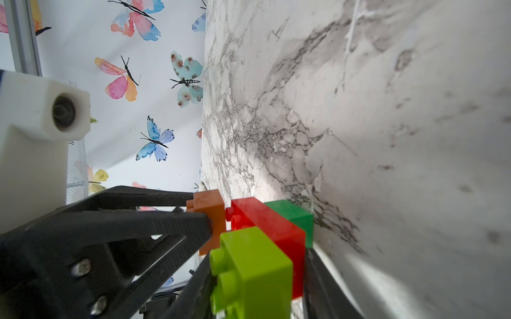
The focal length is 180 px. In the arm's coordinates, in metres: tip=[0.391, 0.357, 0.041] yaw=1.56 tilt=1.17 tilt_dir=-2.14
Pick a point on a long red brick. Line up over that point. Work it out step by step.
Long red brick: at (272, 229)
Going straight down, the gripper lands at: (306, 248)
Error right in the image ≈ 0.008 m (measured parallel to the ground, though from here the point appears left of the landing spot)
Error up in the image ≈ 0.017 m
Image right, in the arm's axes = (cos(yaw), sin(yaw)) = (cos(1.56), sin(1.56)) = (0.011, 1.000)
Image up, in the arm's axes = (-sin(yaw), cos(yaw)) = (-1.000, 0.011)
Move = error right * image right + error up * image up = 0.008 * (0.011, 1.000) + 0.017 * (-1.000, 0.011) = (-0.017, 0.008) m
New position = tip + move = (0.391, 0.357) + (-0.017, 0.008) = (0.374, 0.365) m
Distance to move = sqrt((-0.017)^2 + 0.008^2) = 0.019 m
Already lined up (within 0.02 m)? 0.019 < 0.02, so yes
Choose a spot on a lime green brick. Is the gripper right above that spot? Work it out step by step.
Lime green brick: at (249, 268)
Going straight down, the gripper lands at: (306, 248)
Error right in the image ≈ 0.029 m (measured parallel to the ground, though from here the point appears left of the landing spot)
Error up in the image ≈ 0.013 m (measured parallel to the ground, though from here the point appears below the landing spot)
Image right, in the arm's axes = (cos(yaw), sin(yaw)) = (cos(1.56), sin(1.56)) = (0.011, 1.000)
Image up, in the arm's axes = (-sin(yaw), cos(yaw)) = (-1.000, 0.011)
Move = error right * image right + error up * image up = 0.029 * (0.011, 1.000) + 0.013 * (-1.000, 0.011) = (-0.013, 0.029) m
New position = tip + move = (0.391, 0.357) + (-0.013, 0.029) = (0.378, 0.386) m
Distance to move = sqrt((-0.013)^2 + 0.029^2) = 0.032 m
Lined up (within 0.02 m)? 0.032 >= 0.02, so no
